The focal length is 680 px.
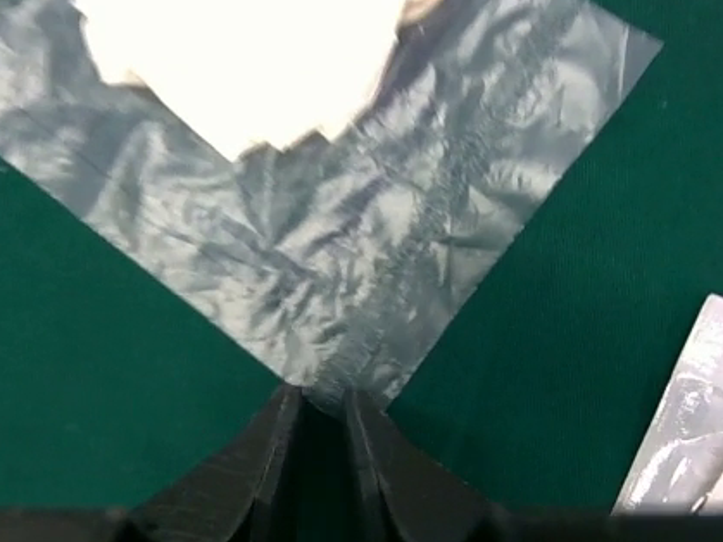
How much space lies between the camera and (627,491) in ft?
0.484

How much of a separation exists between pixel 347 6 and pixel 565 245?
0.241 feet

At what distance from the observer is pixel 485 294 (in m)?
0.153

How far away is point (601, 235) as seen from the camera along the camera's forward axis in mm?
154

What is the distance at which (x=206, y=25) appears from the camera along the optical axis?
0.518ft

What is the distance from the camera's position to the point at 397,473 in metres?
0.091

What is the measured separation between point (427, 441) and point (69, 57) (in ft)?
0.399

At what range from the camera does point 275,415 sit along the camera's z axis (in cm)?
12.1

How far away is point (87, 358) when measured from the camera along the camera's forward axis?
0.499 feet

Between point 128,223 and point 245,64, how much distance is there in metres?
0.046

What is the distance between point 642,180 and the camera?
15.6 centimetres

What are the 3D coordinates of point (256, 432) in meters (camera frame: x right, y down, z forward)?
(-0.017, 0.027, 0.110)

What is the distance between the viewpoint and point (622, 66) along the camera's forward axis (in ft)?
0.518

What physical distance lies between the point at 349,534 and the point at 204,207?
8.1cm

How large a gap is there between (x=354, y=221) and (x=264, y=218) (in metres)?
0.021

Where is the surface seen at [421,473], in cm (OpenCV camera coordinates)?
(0.8, 2.8, 9.2)

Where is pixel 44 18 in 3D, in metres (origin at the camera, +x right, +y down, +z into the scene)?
(-0.075, -0.060, 0.159)
